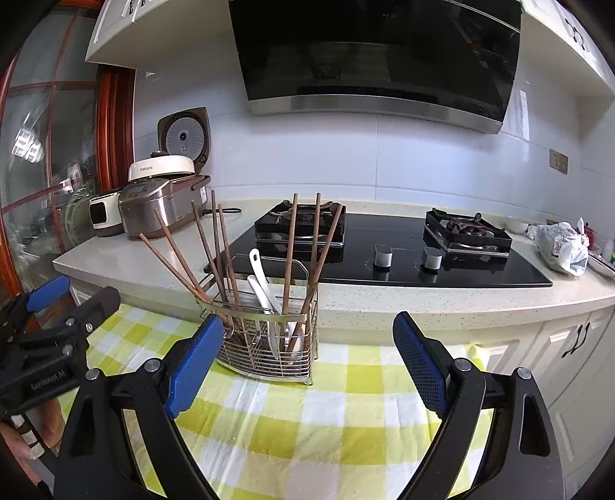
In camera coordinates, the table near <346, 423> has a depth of 25 centimetres.
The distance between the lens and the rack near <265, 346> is 30 centimetres.
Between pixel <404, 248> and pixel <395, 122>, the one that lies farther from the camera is pixel <395, 122>.
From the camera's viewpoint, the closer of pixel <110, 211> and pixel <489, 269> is pixel <489, 269>.
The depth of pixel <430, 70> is 48 centimetres.
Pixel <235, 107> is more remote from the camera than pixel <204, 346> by 67 centimetres.
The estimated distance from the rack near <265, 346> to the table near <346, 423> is 15 centimetres.
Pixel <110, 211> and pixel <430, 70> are 119 centimetres apart.
